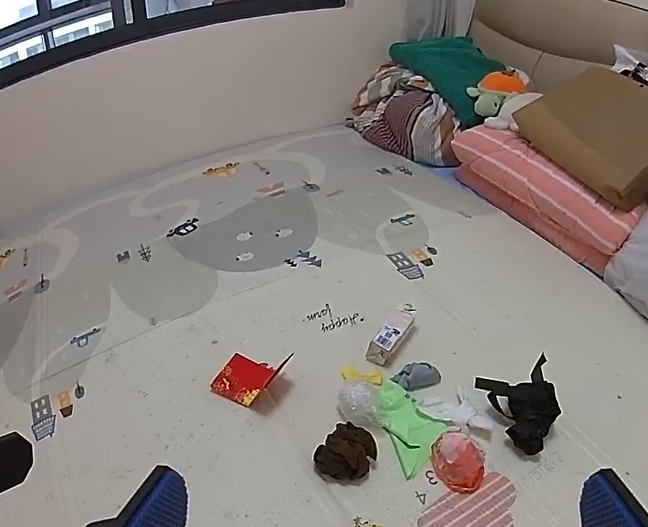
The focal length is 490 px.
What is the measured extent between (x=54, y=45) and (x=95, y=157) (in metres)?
0.45

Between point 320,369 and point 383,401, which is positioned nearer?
point 383,401

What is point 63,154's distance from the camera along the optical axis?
147.6 centimetres

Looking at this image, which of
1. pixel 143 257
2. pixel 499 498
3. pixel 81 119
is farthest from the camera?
pixel 81 119

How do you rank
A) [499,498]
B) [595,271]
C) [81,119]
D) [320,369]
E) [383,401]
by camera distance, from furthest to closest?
[81,119]
[595,271]
[320,369]
[383,401]
[499,498]

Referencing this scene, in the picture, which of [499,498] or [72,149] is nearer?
[499,498]

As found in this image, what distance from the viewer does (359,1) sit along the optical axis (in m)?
1.65

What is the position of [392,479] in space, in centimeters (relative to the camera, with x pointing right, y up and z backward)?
(9.5, -30.9, -64.6)

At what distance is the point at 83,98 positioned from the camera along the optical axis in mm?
1429

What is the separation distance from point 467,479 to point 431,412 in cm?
14.0

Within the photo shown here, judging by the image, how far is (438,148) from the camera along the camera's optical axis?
1.47m

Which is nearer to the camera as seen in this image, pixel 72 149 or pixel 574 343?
pixel 574 343

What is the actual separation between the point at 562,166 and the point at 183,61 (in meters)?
1.24

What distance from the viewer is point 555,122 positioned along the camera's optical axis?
107.2 cm

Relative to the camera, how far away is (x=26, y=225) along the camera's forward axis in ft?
4.78

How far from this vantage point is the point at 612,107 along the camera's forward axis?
998mm

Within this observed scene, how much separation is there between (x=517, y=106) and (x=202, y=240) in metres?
0.93

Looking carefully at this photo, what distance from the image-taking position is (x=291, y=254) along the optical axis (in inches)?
44.32

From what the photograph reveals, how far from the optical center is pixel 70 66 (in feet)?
4.47

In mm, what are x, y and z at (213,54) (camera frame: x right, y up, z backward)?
(-394, 729, -1561)

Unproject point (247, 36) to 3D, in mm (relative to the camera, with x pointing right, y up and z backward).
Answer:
(-284, 803, -1581)

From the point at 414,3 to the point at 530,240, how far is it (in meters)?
1.11

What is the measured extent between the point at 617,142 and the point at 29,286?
148.4 cm
